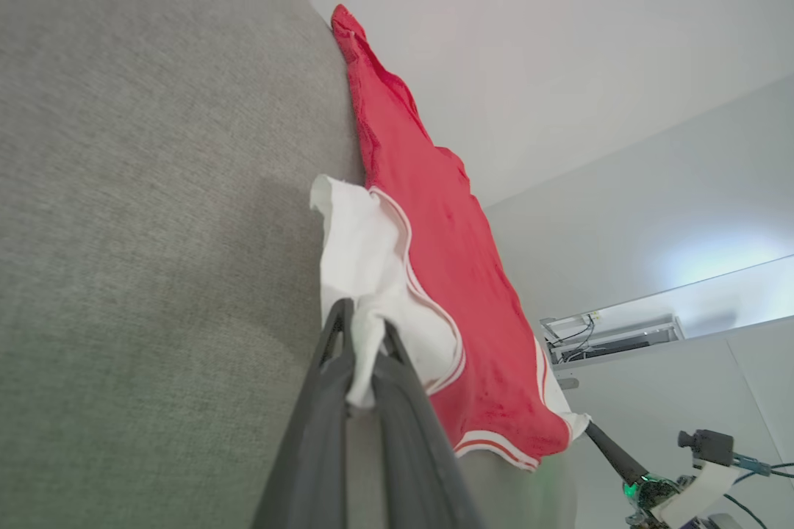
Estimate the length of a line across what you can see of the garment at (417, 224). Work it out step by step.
Physical size ≈ 37.3 cm
Edge pixels: (350, 89), (536, 465)
Size in pixels = √((536 − 350)² + (465 − 89)²) = 419 px
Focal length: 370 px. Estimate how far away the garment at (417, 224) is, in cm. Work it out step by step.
Distance = focal length × physical size / size in pixels = 370 × 37.3 / 419 = 32.9 cm
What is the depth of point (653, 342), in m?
1.324
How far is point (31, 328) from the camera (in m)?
0.106
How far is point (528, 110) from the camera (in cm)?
66.2
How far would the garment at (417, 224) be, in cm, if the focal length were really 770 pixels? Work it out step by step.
Distance = focal length × physical size / size in pixels = 770 × 37.3 / 419 = 68.5 cm
